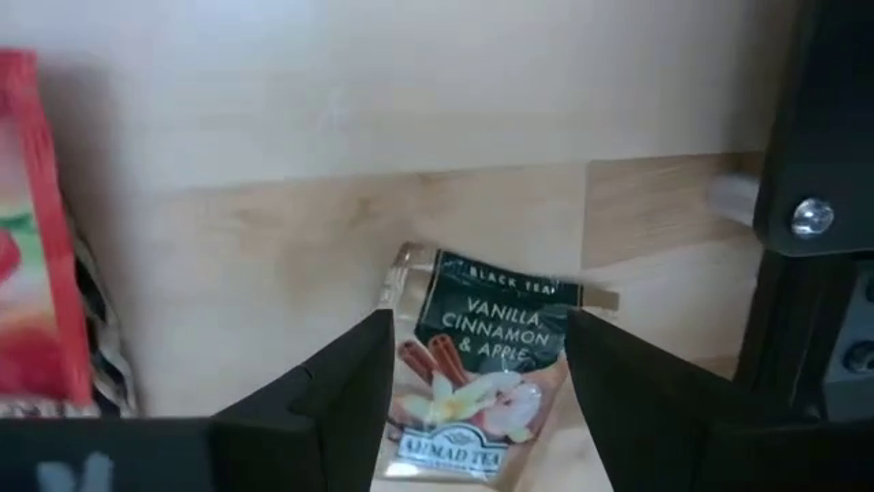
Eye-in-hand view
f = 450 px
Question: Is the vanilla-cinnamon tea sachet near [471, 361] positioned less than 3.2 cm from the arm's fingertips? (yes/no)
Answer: yes

